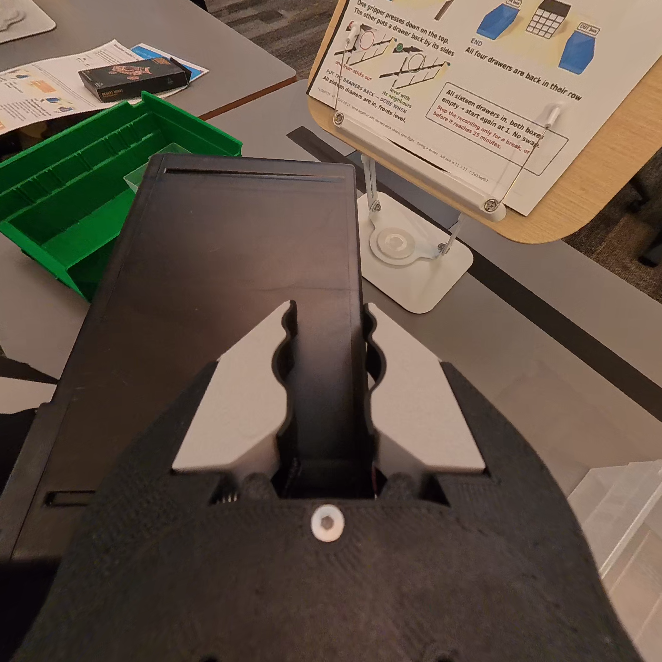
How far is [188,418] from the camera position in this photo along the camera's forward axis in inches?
2.87

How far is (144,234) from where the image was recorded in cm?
18.9

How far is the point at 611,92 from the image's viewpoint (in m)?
0.227

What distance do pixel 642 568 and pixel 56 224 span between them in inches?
34.33

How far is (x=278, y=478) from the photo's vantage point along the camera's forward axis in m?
0.123

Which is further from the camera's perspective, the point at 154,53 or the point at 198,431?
the point at 154,53

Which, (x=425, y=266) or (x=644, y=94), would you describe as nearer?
(x=644, y=94)

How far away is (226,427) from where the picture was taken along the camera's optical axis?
2.78 inches

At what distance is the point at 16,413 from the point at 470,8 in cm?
50.6

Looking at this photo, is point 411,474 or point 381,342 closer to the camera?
point 411,474

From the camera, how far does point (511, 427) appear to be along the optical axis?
71 millimetres

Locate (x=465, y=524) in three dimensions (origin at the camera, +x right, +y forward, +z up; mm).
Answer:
(24, 49, -34)

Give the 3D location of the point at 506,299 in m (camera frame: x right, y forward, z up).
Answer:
(0.272, 0.431, 0.048)

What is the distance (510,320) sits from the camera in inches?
16.35

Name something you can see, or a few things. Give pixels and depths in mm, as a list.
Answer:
- dark strip [535, 311]: 424 mm

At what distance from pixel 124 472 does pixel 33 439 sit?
0.118 m

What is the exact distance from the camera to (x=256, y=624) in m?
0.039

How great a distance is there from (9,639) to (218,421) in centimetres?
41.1
